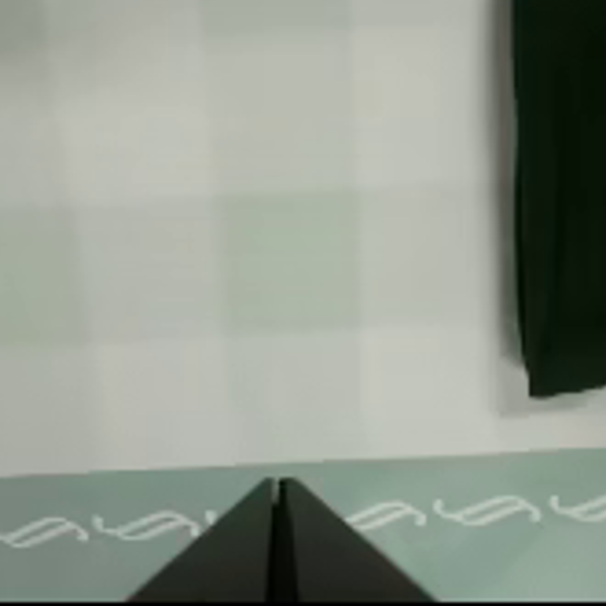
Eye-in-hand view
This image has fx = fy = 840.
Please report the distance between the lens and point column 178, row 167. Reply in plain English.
Point column 178, row 167 is at a depth of 9.8 inches.
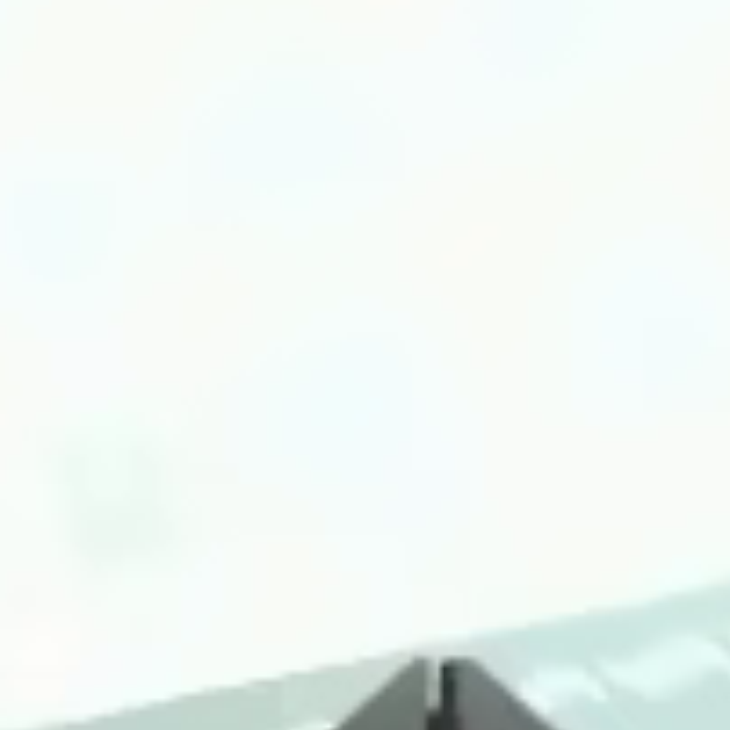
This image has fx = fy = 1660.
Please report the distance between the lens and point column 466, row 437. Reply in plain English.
Point column 466, row 437 is at a depth of 17.6 inches.
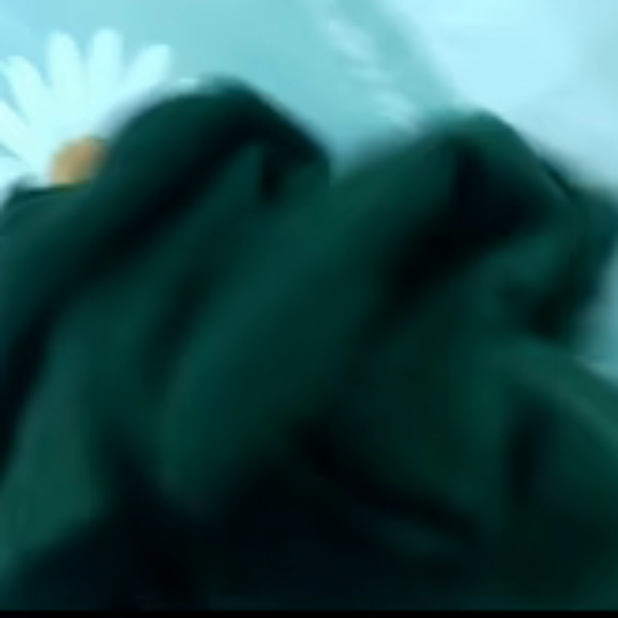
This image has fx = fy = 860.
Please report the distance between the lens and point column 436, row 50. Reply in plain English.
Point column 436, row 50 is at a depth of 12.8 inches.
